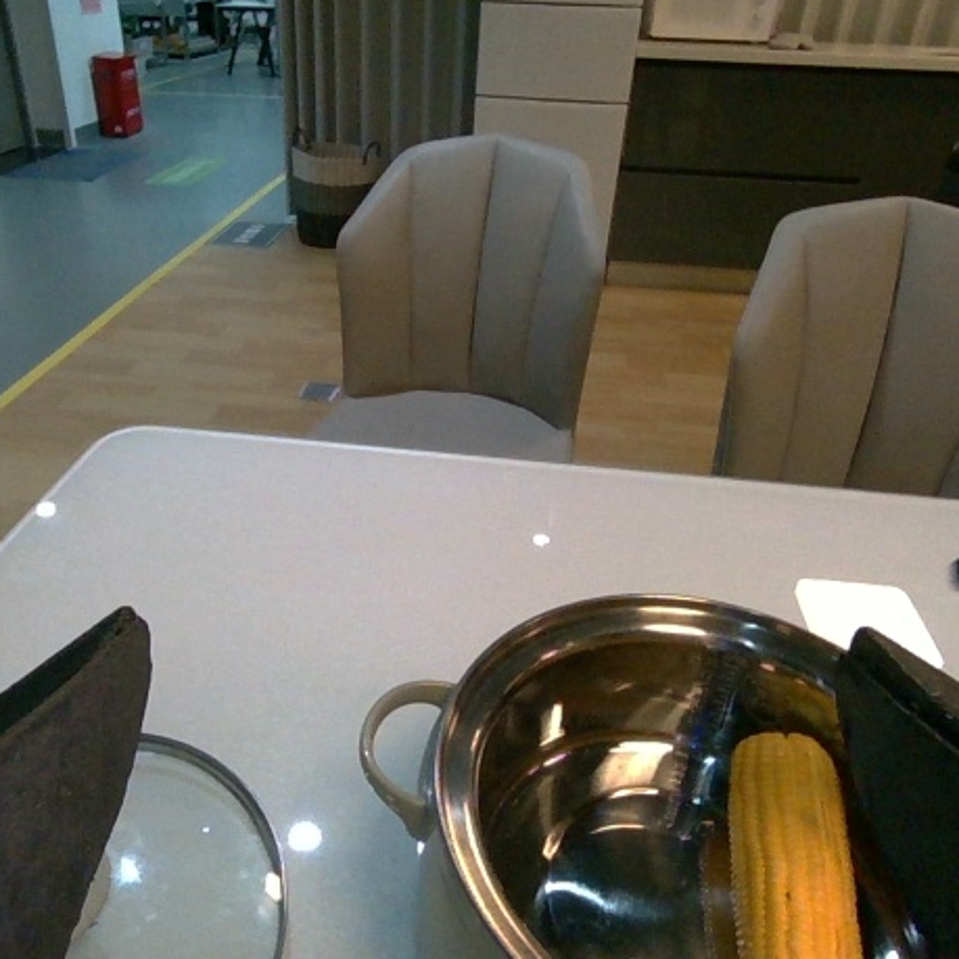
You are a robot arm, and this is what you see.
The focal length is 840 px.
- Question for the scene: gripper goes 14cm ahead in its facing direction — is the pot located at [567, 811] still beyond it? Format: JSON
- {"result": true}
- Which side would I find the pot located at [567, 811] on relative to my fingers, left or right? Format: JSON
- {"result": "right"}
